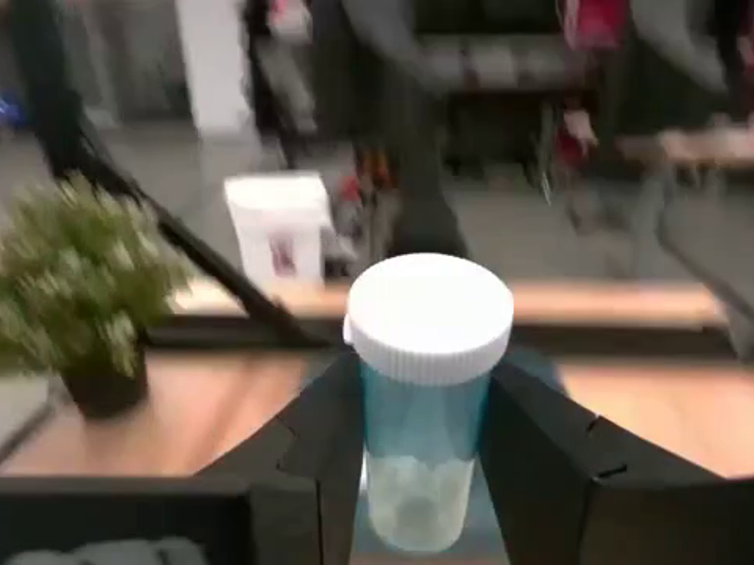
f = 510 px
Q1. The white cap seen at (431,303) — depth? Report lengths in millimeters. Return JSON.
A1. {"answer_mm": 72}

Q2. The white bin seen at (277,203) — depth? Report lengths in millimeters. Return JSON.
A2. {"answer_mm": 2187}

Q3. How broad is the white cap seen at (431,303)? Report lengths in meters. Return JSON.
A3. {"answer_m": 0.023}

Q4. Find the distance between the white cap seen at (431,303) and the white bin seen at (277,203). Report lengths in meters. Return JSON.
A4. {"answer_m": 2.180}

